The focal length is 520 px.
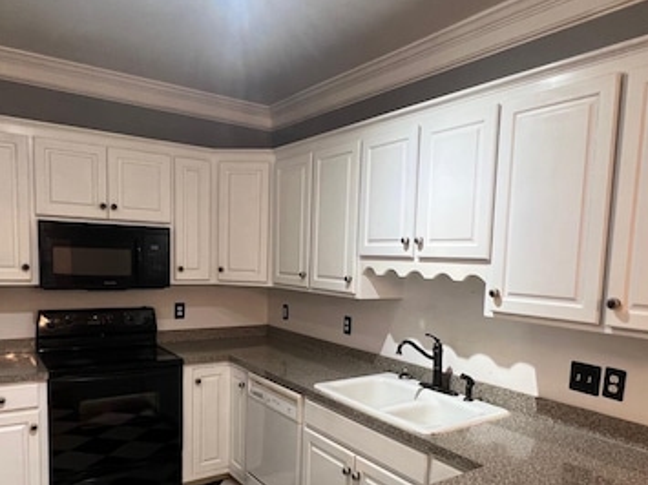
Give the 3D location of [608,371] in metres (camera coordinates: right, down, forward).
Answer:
(1.06, 0.48, 1.86)

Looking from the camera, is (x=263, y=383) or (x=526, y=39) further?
(x=263, y=383)

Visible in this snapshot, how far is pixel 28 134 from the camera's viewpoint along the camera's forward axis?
299cm

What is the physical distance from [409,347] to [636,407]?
1155mm

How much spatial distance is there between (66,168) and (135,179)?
1.25ft

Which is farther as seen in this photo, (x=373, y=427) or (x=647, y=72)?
(x=373, y=427)

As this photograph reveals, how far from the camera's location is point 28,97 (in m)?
3.27

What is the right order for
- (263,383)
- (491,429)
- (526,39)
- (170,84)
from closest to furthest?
(491,429)
(526,39)
(263,383)
(170,84)

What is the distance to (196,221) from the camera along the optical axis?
350cm

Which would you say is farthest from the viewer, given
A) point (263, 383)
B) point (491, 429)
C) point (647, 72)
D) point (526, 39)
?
point (263, 383)

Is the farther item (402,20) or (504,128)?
(402,20)

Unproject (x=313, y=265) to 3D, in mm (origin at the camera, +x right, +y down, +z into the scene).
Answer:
(-60, 151, 3039)

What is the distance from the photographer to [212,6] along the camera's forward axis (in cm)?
250

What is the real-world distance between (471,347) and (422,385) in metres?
0.31

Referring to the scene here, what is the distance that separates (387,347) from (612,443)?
132cm

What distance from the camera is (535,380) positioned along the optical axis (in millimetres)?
2094

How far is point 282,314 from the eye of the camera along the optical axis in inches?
153

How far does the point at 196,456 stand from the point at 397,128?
7.47 feet

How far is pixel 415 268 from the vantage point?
233cm

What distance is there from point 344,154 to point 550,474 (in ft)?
6.03

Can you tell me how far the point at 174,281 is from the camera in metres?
3.40

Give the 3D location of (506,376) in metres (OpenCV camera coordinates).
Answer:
(0.80, 0.60, 2.21)

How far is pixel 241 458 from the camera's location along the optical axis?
3.10 metres
